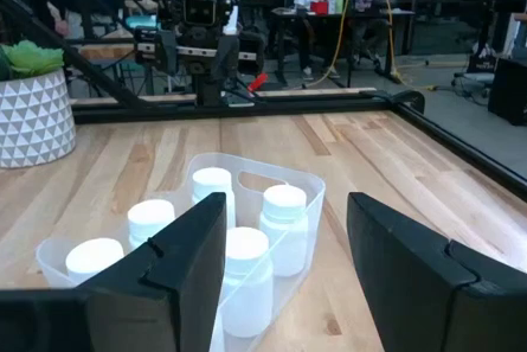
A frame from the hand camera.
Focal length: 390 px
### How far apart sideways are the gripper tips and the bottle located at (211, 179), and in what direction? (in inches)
It comes to 2.1 inches left.

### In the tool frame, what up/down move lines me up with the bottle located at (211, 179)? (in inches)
The up/down offset of the bottle located at (211, 179) from the tool axis, in the gripper's own frame, is 3.6 inches down.

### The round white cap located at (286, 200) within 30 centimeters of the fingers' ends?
yes

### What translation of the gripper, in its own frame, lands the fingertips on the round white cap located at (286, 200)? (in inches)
It's 0.4 inches right, 3.7 inches down and 7.3 inches forward in the gripper's frame.

